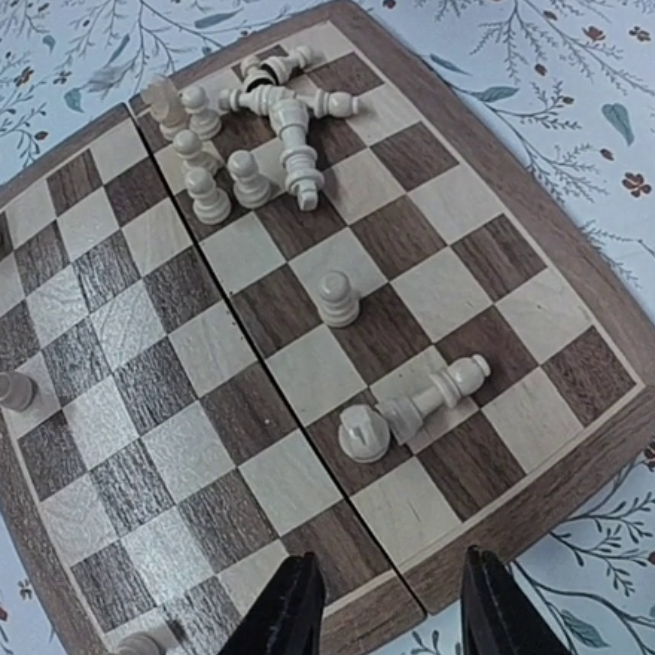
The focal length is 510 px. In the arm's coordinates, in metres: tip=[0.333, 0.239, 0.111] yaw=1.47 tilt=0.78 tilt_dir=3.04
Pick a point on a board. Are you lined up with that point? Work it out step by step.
Board: at (173, 463)
Going straight down, the gripper lands at: (387, 536)
Gap right in the image ≈ -0.082 m
Gap up in the image ≈ 0.025 m
Image right, in the arm's axes = (cos(yaw), sin(yaw)) = (cos(1.47), sin(1.47)) = (0.101, 0.995)
Image up, in the arm's axes = (-sin(yaw), cos(yaw)) = (-0.995, 0.101)
Move = gap right · image right + gap up · image up = -0.082 · (0.101, 0.995) + 0.025 · (-0.995, 0.101) = (-0.033, -0.079) m
Goal = tip + move = (0.333, 0.239) + (-0.033, -0.079) = (0.300, 0.160) m
Distance to move = √((-0.033)² + (-0.079)²) = 0.086 m
Lined up (within 0.02 m)? 0.086 ≥ 0.02, so no
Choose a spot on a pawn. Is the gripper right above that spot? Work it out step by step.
Pawn: at (252, 188)
Going straight down, the gripper lands at: (387, 536)
Gap right in the image ≈ -0.054 m
Gap up in the image ≈ 0.137 m
Image right, in the arm's axes = (cos(yaw), sin(yaw)) = (cos(1.47), sin(1.47)) = (0.101, 0.995)
Image up, in the arm's axes = (-sin(yaw), cos(yaw)) = (-0.995, 0.101)
Move = gap right · image right + gap up · image up = -0.054 · (0.101, 0.995) + 0.137 · (-0.995, 0.101) = (-0.142, -0.040) m
Goal = tip + move = (0.333, 0.239) + (-0.142, -0.040) = (0.191, 0.199) m
Distance to move = √((-0.142)² + (-0.040)²) = 0.148 m
Lined up (within 0.02 m)? 0.148 ≥ 0.02, so no
